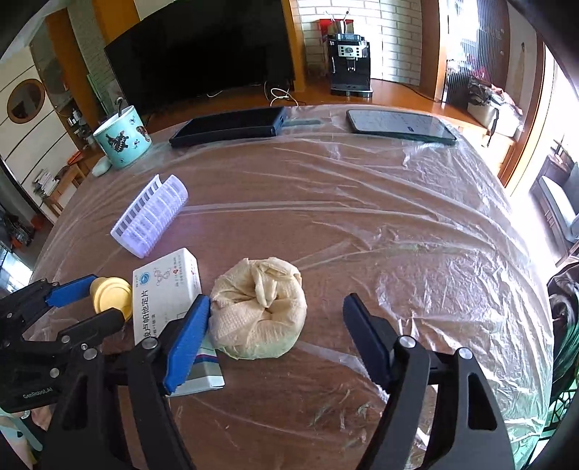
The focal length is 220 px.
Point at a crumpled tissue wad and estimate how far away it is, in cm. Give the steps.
Location: (259, 310)
Edges: (210, 308), (307, 308)
Size in pixels = 307 - 210 = 97 px
Actual size: about 4.9 cm
Depth = focal length * actual size / size in pixels = 220 * 4.9 / 97 = 11.1 cm
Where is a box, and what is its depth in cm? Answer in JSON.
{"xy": [164, 289], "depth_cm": 12.9}
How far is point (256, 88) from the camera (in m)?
1.159
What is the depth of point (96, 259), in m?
0.181
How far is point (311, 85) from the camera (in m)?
1.079
